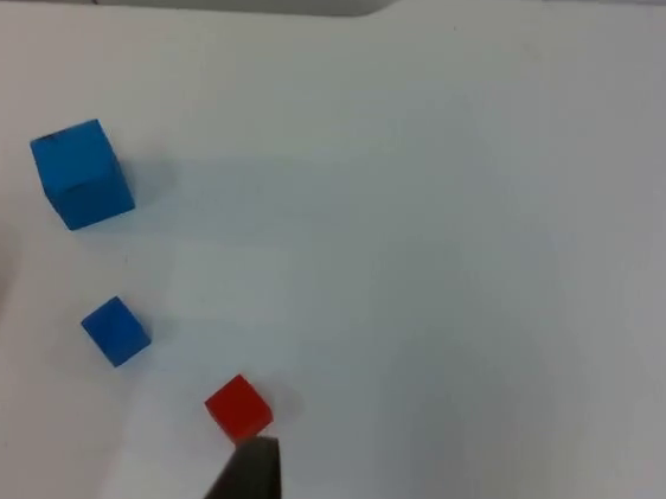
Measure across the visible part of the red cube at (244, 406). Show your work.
Actual size ~ 3.0 cm
Edge pixels: (220, 426), (260, 394)
Size in the image = sqrt((260 - 220)**2 + (426 - 394)**2) = 51 px
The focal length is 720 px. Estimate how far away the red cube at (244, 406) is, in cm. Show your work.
Distance from the camera = focal length * actual size / size in the image = 720 * 3.0 / 51 = 42.4 cm
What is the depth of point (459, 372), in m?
0.47
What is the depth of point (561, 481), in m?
0.43
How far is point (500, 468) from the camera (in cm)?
43.8
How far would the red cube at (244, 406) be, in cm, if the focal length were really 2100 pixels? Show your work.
Distance from the camera = focal length * actual size / size in the image = 2100 * 3.0 / 51 = 123.5 cm
